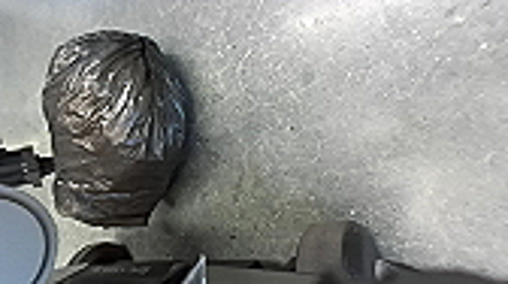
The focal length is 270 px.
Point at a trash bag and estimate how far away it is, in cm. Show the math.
Location: (113, 128)
Opposite edges: (114, 31), (114, 225)
Apparent size = 225 - 31 = 194 px
Actual size ≈ 31.6 cm
Depth = focal length * actual size / apparent size = 270 * 31.6 / 194 = 44.0 cm
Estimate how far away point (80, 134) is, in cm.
40.8
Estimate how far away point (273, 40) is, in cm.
41.6
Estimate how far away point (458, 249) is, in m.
0.32
